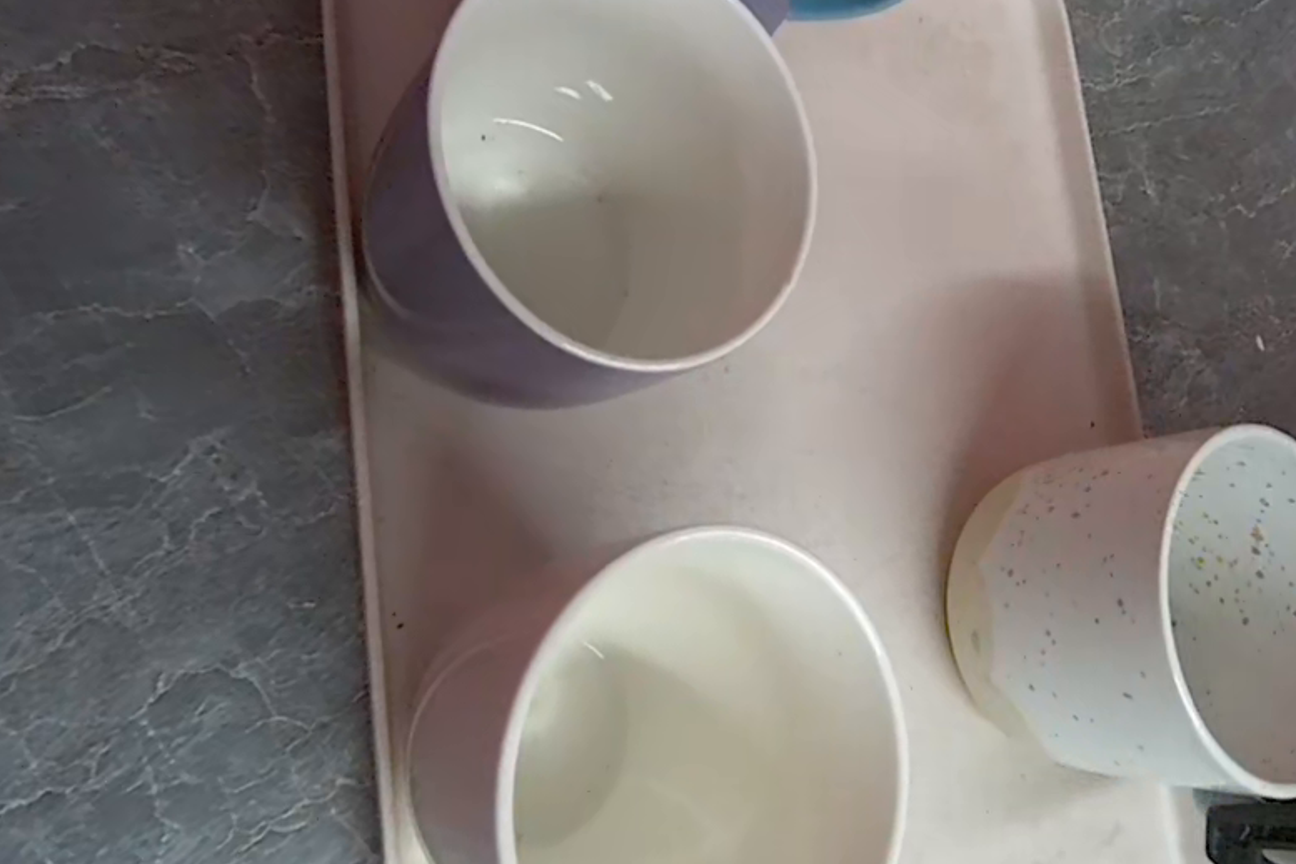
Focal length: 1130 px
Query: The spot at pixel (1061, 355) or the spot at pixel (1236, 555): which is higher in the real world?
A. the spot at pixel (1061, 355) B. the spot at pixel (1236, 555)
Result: B
